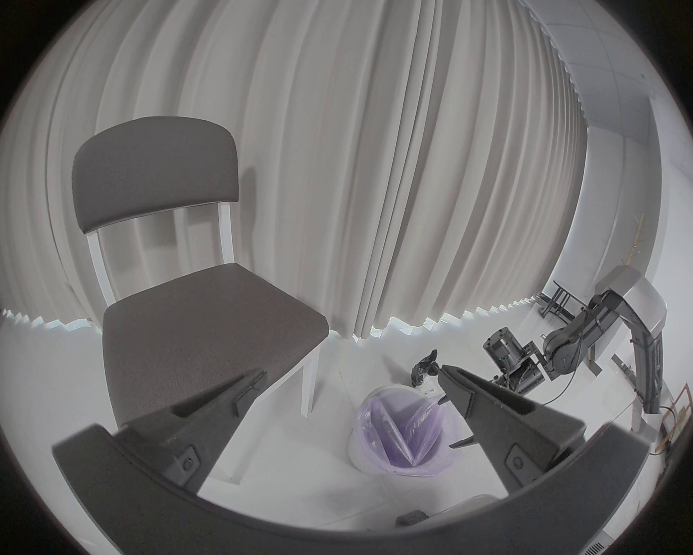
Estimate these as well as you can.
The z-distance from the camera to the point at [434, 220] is 0.783 m.
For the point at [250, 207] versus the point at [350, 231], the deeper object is the point at [350, 231].
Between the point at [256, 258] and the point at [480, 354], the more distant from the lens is the point at [480, 354].
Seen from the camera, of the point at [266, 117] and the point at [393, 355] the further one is the point at [393, 355].
